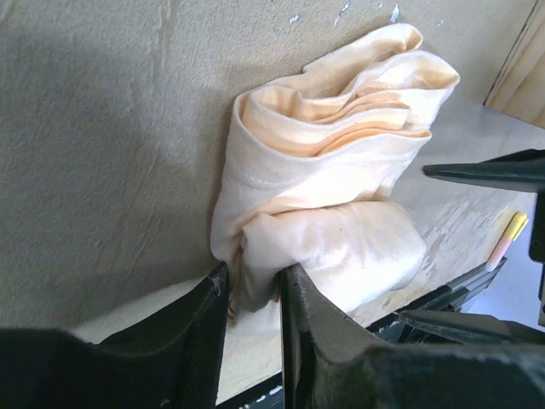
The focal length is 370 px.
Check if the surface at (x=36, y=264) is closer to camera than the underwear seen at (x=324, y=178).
Yes
